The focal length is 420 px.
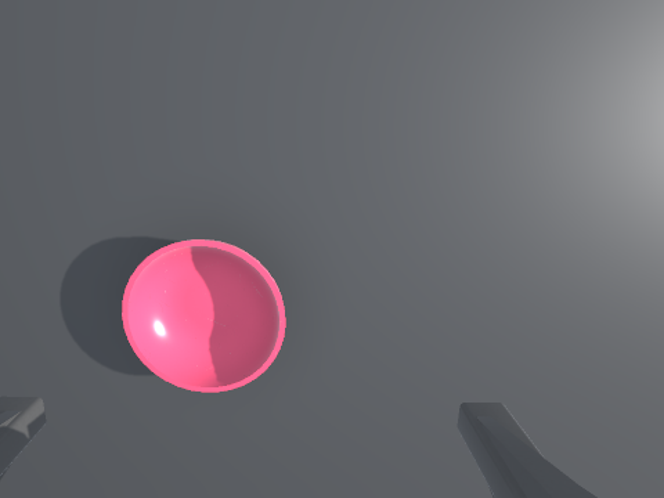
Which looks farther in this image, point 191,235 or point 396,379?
point 396,379

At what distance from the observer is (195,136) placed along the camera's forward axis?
216mm

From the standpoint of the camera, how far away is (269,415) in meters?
0.261

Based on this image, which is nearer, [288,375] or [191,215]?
[191,215]

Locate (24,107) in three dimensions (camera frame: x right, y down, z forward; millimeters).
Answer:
(-162, -74, 208)

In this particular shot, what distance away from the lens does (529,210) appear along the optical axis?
9.23 inches

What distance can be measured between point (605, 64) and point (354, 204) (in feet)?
0.455

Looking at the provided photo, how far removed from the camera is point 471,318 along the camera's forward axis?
24.9cm

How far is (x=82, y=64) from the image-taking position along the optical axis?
20.5cm

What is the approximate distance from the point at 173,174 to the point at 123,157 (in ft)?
0.092

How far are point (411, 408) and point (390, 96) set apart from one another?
18.3 centimetres

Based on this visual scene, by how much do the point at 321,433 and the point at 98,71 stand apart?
9.59 inches

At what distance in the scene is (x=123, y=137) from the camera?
8.46 inches

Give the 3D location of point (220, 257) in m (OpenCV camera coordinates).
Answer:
(-0.062, 0.005, 0.227)

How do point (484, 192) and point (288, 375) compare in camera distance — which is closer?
point (484, 192)

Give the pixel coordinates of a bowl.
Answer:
(204, 316)

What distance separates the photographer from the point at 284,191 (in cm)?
22.6

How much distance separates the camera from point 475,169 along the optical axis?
0.746ft
